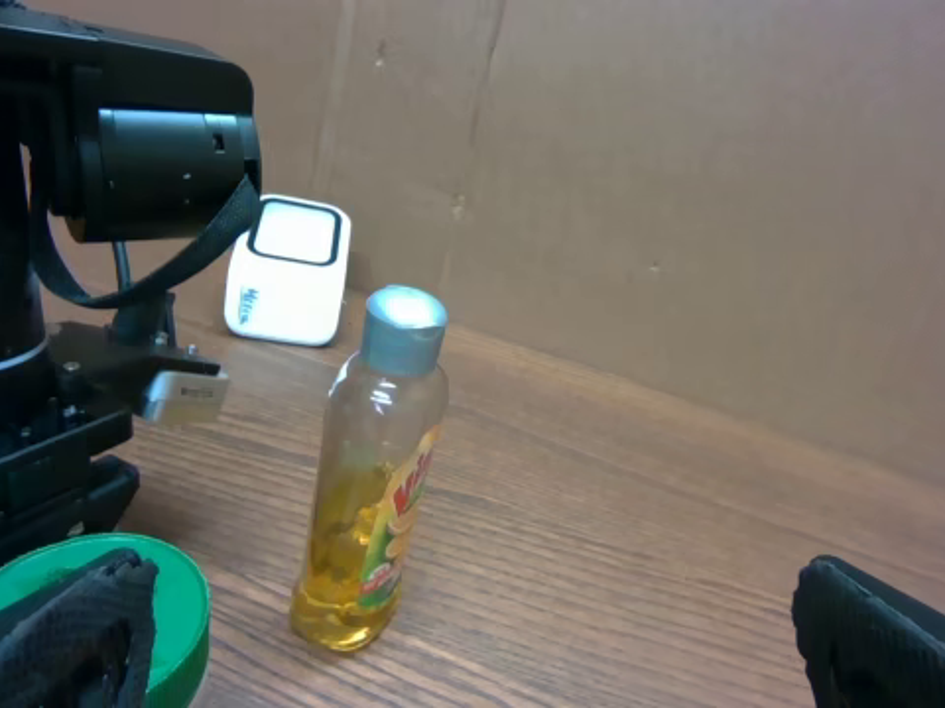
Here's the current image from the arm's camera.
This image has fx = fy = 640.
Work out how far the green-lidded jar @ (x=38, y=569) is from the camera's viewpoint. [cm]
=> 19.1
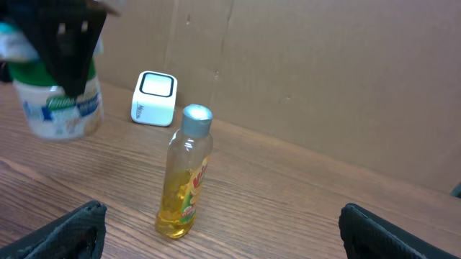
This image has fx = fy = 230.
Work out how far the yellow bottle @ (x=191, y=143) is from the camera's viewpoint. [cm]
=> 24.0
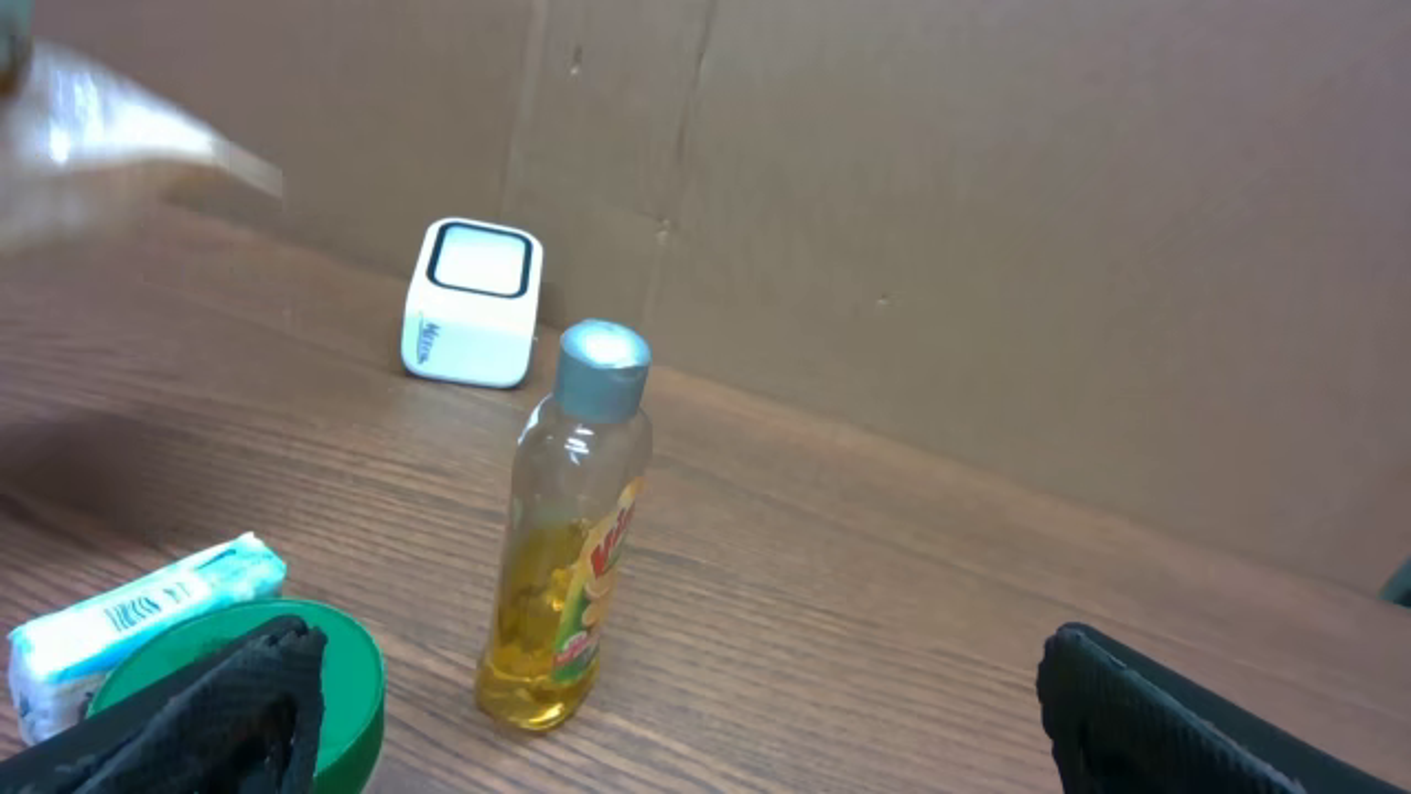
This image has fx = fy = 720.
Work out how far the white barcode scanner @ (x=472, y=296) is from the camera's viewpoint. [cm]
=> 51.0
